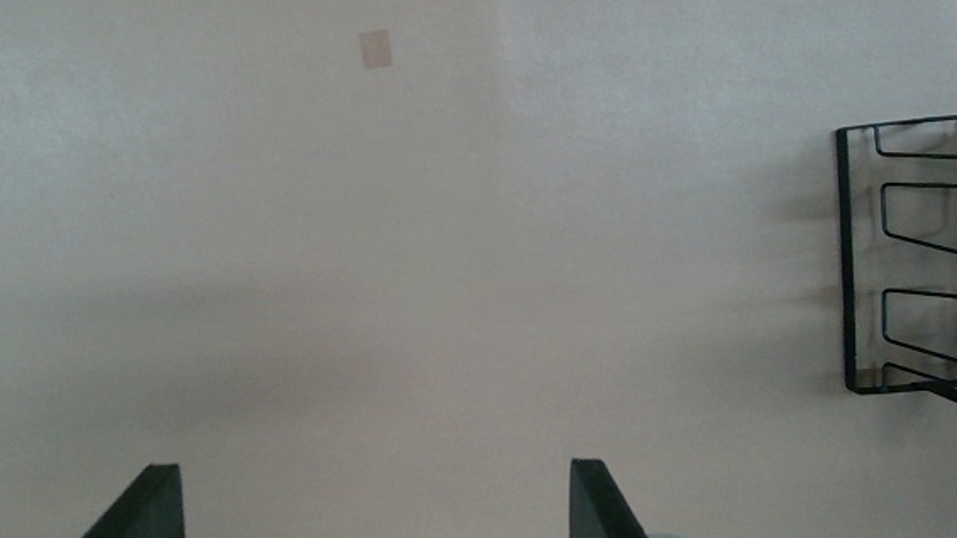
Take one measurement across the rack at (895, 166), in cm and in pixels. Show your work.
Actual size ≈ 22.9 cm
Edges: (896, 120), (896, 391)
Size in the image = 391 - 120 = 271 px
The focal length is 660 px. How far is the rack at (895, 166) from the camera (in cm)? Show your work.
Distance = focal length × actual size / size in the image = 660 × 22.9 / 271 = 55.8 cm
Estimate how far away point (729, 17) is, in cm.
53.2
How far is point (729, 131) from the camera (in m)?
0.540
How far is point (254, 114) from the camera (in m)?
0.542
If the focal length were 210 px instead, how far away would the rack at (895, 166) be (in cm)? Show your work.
Distance = focal length × actual size / size in the image = 210 × 22.9 / 271 = 17.7 cm
